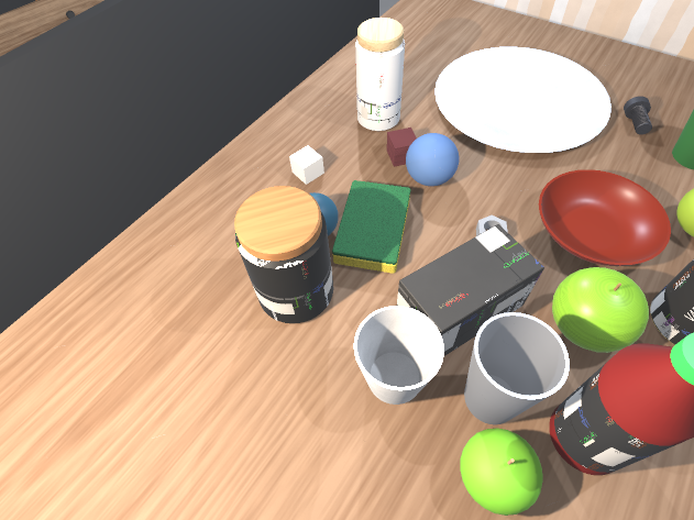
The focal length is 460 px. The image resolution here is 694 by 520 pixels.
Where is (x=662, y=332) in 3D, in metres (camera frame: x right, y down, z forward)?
(0.318, 0.073, 0.476)

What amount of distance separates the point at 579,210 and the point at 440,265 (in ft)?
0.786

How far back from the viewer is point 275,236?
15.78 inches

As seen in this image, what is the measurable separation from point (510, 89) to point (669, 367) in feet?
1.737

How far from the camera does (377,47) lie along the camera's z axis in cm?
55.7

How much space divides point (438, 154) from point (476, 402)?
0.289 m

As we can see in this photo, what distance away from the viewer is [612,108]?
67.8 centimetres

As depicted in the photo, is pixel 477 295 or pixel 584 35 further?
pixel 584 35

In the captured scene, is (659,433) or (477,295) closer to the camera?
(659,433)

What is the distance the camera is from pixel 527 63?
0.730 metres

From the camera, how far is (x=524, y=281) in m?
0.439

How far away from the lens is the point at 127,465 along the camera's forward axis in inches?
16.97

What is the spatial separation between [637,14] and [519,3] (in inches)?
7.80

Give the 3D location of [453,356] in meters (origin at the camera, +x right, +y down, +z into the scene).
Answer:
(0.108, 0.098, 0.478)

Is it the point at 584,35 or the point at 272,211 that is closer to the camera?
the point at 272,211

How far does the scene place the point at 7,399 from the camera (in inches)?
18.47

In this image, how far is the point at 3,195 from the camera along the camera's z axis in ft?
1.750
